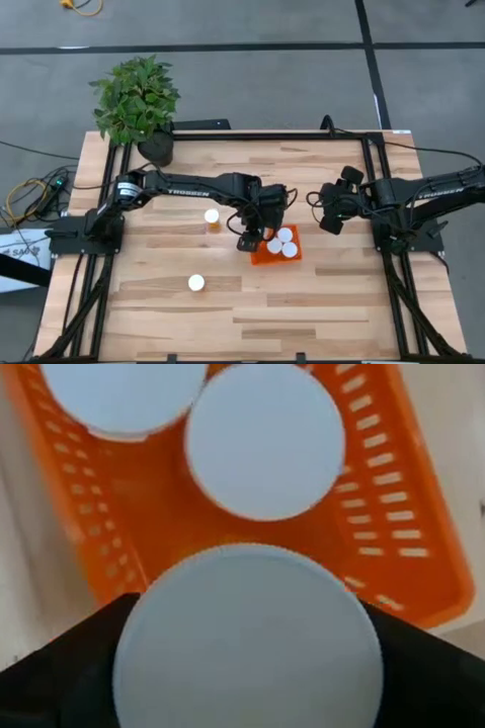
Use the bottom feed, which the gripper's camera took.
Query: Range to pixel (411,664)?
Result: around 7.5 cm
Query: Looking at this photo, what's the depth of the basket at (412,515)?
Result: around 16.9 cm
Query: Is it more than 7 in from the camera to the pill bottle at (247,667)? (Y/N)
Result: N
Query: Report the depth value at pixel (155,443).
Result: around 19.1 cm
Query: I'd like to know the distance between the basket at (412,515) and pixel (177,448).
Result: around 9.3 cm
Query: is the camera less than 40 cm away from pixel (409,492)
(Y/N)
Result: Y
